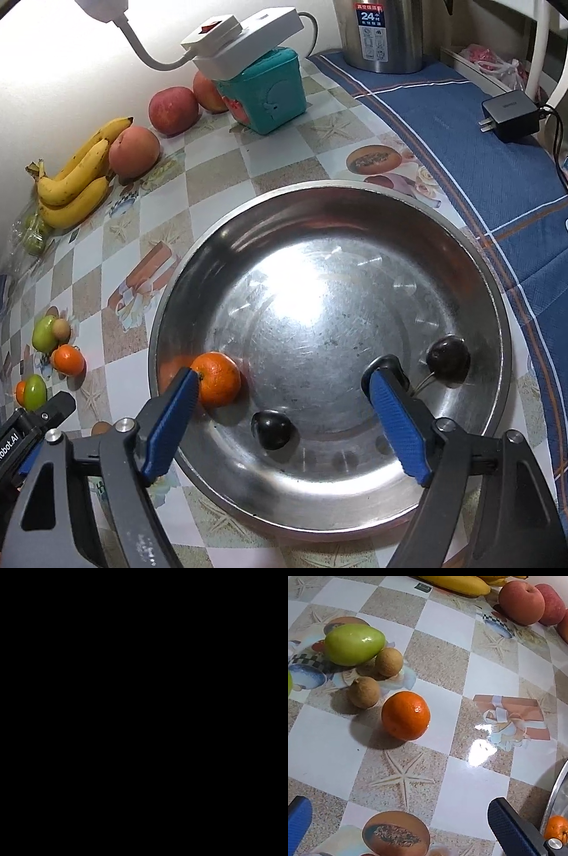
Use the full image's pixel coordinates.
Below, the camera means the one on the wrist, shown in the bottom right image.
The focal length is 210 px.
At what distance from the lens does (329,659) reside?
0.185 m

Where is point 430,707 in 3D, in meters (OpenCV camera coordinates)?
(0.002, -0.008, 0.194)

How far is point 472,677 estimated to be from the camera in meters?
0.221

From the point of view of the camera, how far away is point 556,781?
0.550 feet

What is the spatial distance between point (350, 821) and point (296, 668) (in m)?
0.150

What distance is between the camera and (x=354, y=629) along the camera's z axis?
0.165 meters

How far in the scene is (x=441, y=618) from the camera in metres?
0.244

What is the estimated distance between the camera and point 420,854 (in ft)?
0.468

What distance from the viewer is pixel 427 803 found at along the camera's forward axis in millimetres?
160

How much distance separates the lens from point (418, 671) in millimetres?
206

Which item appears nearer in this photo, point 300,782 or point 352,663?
point 300,782

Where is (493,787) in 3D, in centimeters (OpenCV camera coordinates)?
(6.2, 6.4, 18.2)

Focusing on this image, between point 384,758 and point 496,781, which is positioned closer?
point 384,758

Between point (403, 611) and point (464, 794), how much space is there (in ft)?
0.691

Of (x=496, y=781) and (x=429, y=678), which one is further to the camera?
(x=429, y=678)

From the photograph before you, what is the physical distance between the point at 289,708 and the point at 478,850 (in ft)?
0.690

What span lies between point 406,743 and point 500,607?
0.898ft
